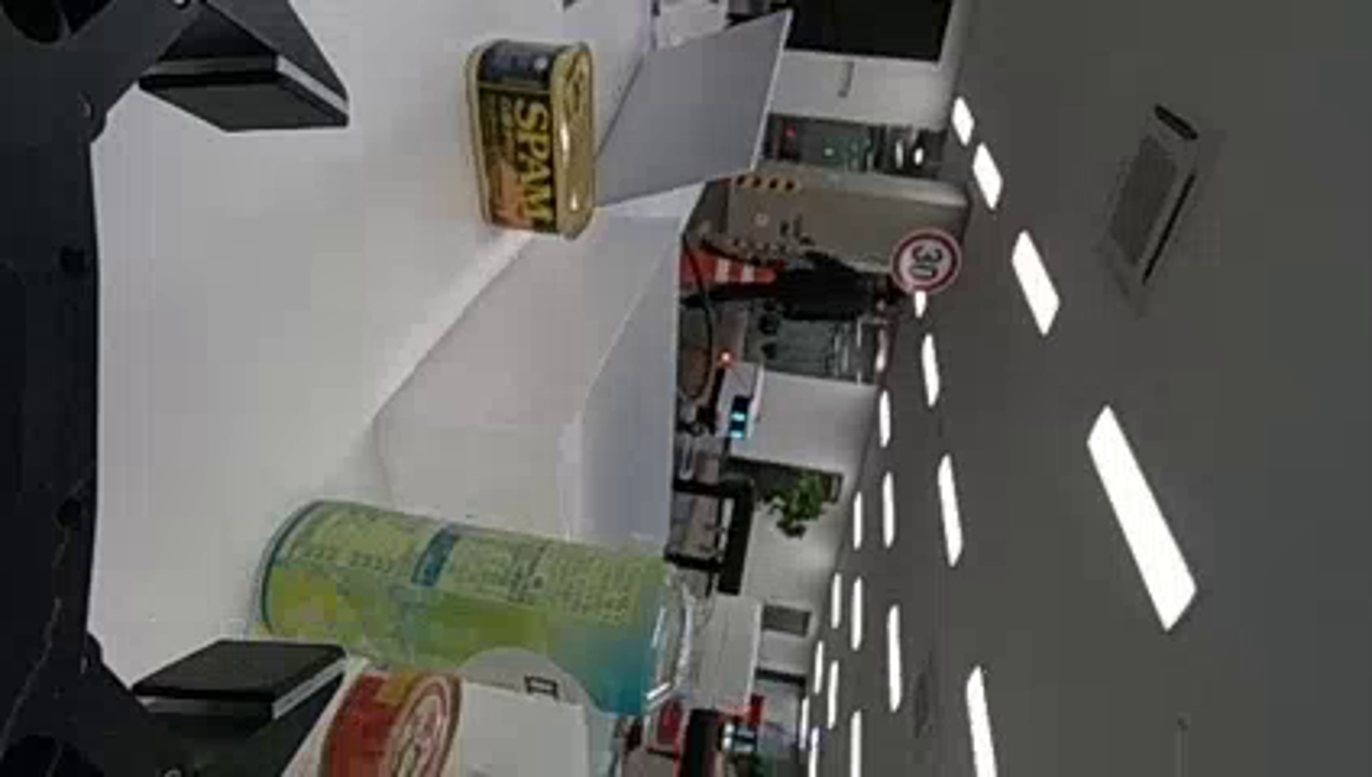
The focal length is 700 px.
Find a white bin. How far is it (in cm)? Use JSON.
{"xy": [486, 380], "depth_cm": 33.2}
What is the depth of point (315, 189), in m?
0.25
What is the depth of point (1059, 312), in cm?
454.6
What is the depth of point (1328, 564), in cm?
220.9
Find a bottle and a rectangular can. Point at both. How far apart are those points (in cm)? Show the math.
Bottle: pixel (470, 587), depth ≈ 24.5 cm
Rectangular can: pixel (532, 137), depth ≈ 35.5 cm
Offset across the image ≈ 19.7 cm
Depth offset = 35.5 - 24.5 = 11.0 cm
Distance = √(offset across the image² + depth offset²) = √(19.7² + 11.0²) = 22.6 cm
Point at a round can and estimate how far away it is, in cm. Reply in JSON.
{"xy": [393, 730], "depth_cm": 31.0}
